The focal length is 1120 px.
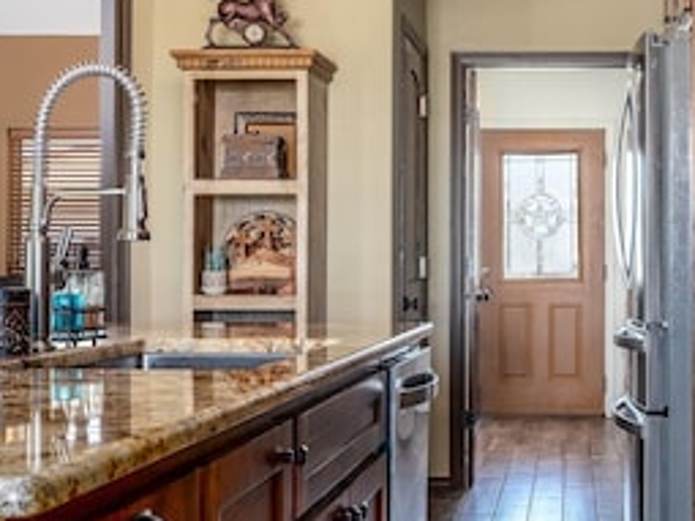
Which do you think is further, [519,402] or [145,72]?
[519,402]

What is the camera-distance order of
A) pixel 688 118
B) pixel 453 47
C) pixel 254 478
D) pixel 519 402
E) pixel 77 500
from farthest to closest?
pixel 519 402 > pixel 453 47 > pixel 688 118 > pixel 254 478 > pixel 77 500

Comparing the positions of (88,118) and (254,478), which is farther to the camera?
(88,118)

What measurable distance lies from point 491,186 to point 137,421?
6742mm

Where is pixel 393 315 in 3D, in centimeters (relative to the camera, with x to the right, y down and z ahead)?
(19, 22, 452)

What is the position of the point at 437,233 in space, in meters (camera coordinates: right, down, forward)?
(0.43, -0.13, 5.33)

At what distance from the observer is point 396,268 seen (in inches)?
180

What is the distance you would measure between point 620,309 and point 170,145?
3.92 meters

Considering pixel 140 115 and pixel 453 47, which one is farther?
pixel 453 47

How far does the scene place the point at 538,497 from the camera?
5.00 meters

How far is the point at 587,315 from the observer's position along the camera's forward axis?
25.1ft

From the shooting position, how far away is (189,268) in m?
4.35

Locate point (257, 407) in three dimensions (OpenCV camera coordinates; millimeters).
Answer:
(-111, 189, 1498)

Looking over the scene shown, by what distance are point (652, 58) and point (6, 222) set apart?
18.2 ft

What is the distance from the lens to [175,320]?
15.1 ft

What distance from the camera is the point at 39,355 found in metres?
2.09

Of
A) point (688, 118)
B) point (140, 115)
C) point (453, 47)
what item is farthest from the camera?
point (453, 47)

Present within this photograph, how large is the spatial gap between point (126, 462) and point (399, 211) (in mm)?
3558

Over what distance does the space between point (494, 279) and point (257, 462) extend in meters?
6.31

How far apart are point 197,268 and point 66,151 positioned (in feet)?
12.3

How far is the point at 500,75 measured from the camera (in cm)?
779

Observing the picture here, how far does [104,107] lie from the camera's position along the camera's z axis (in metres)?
4.66

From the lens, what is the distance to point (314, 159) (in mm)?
4395
